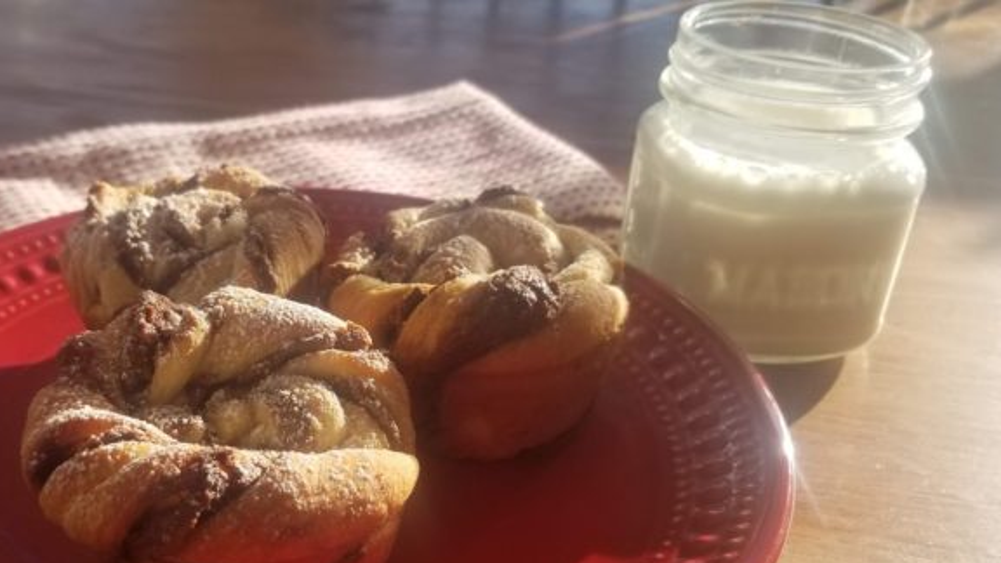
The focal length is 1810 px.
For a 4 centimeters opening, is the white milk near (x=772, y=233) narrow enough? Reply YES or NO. NO.
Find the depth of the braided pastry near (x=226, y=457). 35.6 centimeters.
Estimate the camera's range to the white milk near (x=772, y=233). 46.7 centimeters.
